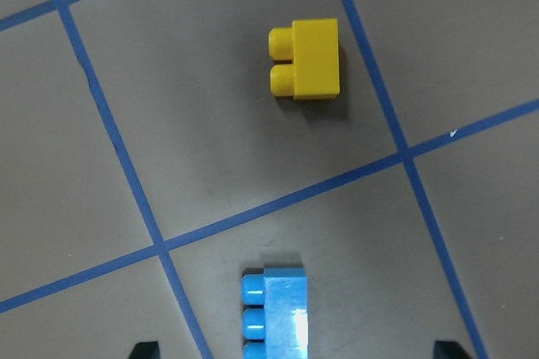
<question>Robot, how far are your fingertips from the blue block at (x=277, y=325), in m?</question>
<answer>The fingertips are 0.239 meters from the blue block at (x=277, y=325).</answer>
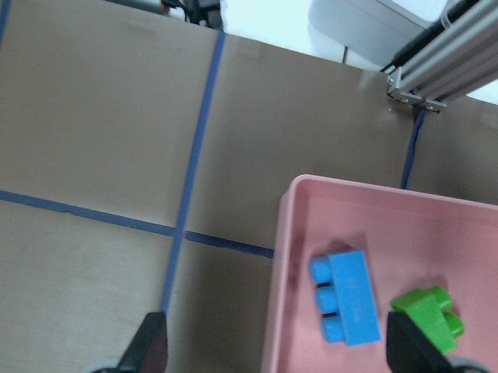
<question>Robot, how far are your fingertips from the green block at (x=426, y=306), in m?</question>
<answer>The fingertips are 0.304 meters from the green block at (x=426, y=306).</answer>
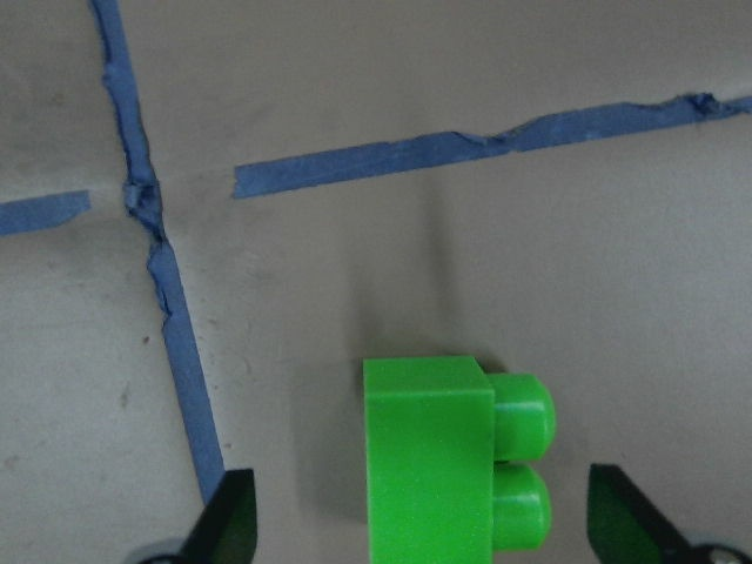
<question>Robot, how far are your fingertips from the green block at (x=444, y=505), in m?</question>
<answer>The fingertips are 0.012 meters from the green block at (x=444, y=505).</answer>
